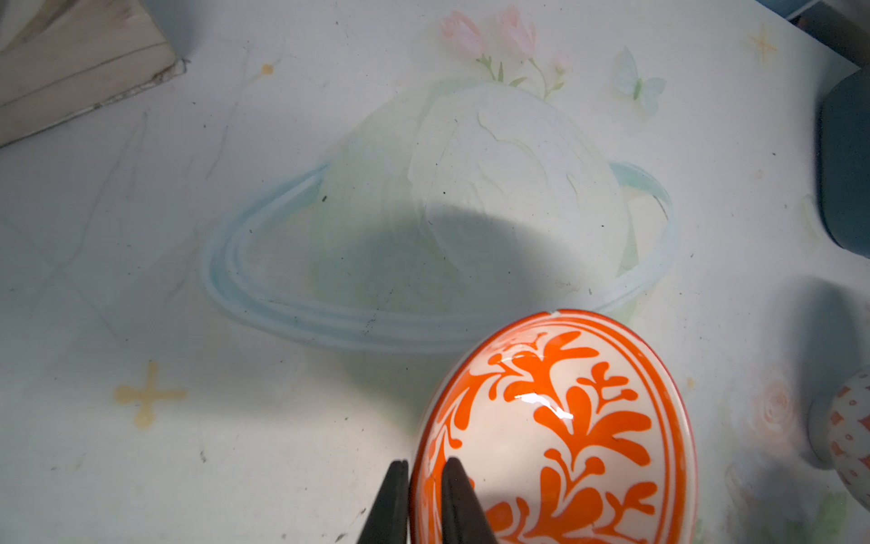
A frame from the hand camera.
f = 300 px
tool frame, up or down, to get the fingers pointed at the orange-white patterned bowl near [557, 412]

down

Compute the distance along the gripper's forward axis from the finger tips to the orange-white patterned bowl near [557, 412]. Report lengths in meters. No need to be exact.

about 0.04 m

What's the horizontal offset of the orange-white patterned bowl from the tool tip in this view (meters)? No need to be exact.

right 0.06 m

